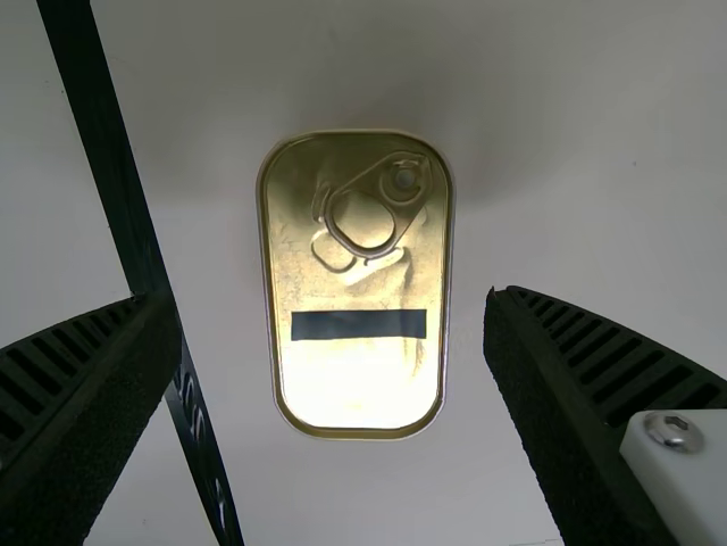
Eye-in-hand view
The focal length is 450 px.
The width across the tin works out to 0.06 meters.
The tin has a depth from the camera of 0.15 meters.
